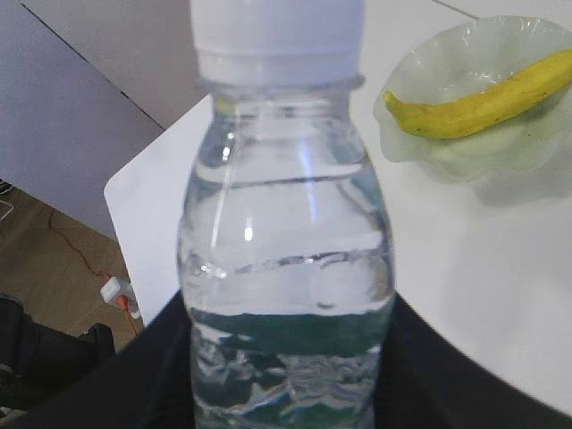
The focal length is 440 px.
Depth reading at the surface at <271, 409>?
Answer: 77 mm
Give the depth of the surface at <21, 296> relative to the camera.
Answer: 1858 mm
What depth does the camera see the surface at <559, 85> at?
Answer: 416 mm
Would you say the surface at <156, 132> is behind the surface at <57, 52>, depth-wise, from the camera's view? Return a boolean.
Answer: true
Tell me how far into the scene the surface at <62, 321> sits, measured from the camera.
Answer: 1632 mm
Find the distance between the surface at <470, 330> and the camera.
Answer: 405 mm
